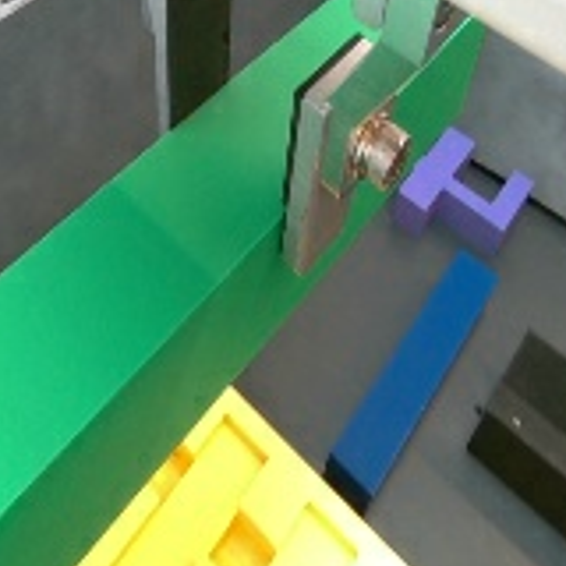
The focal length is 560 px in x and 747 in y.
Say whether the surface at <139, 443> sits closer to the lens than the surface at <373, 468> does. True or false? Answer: True
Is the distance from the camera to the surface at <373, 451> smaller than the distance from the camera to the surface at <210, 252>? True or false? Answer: False
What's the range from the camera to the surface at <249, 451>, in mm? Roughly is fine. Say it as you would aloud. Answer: Three hundred ninety millimetres
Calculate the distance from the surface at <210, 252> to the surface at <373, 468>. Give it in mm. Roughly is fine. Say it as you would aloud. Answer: Two hundred eighty-five millimetres
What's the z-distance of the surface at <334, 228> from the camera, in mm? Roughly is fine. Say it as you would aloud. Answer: One hundred sixty millimetres
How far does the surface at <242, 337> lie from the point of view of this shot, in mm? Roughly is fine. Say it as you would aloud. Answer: One hundred sixty-seven millimetres
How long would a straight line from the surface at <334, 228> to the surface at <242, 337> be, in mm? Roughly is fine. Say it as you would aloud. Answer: Thirty-six millimetres
